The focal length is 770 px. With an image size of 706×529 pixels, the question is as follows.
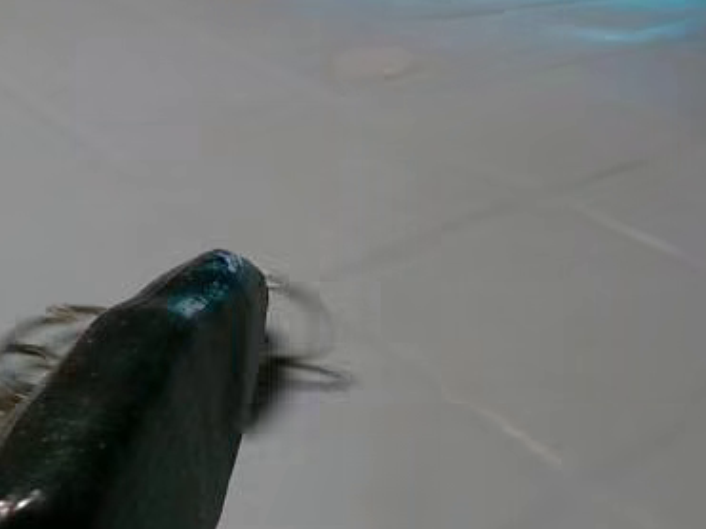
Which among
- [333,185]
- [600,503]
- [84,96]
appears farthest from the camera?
[84,96]

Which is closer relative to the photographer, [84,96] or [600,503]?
[600,503]

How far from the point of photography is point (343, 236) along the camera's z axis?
27.8 centimetres

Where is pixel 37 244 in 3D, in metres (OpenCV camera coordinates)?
(-0.106, -0.007, 0.275)

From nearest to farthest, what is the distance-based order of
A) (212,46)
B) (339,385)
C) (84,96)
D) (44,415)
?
1. (44,415)
2. (339,385)
3. (84,96)
4. (212,46)

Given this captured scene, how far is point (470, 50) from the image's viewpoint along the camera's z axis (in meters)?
0.462

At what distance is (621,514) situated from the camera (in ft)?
0.577

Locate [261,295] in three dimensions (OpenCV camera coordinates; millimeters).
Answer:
(-12, 4, 105)

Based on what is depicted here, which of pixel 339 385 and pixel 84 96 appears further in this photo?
pixel 84 96

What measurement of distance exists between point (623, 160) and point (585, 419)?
0.169 metres

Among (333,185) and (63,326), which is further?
(333,185)

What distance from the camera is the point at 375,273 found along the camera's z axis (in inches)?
10.23

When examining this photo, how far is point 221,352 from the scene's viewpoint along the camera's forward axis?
0.284 ft

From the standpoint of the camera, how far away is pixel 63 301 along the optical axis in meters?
0.245

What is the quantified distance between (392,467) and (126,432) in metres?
0.133

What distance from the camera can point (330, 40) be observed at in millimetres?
469

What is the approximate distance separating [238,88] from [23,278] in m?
0.177

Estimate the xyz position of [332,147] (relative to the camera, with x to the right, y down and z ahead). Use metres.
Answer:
(-0.009, -0.052, 0.342)

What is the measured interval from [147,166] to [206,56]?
0.139 metres

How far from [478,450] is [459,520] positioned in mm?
22

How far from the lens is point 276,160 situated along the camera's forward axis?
1.083 feet

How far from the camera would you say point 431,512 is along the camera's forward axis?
0.587 feet

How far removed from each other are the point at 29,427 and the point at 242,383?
34mm
